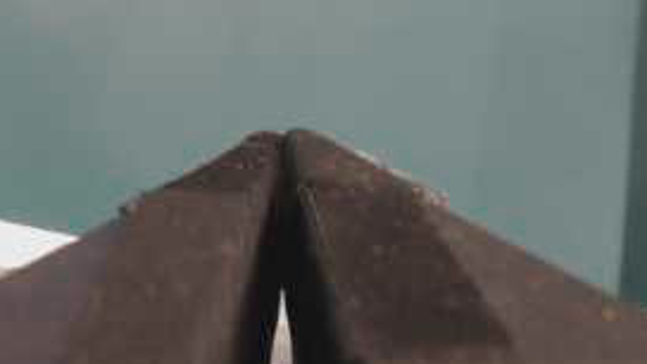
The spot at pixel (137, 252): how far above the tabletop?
21.7 cm.
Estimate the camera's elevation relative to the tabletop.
29.4 cm.
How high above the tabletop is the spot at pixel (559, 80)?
0.0 cm.
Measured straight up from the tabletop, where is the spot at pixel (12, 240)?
2.3 cm.
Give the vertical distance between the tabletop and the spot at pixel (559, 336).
23.0 cm.
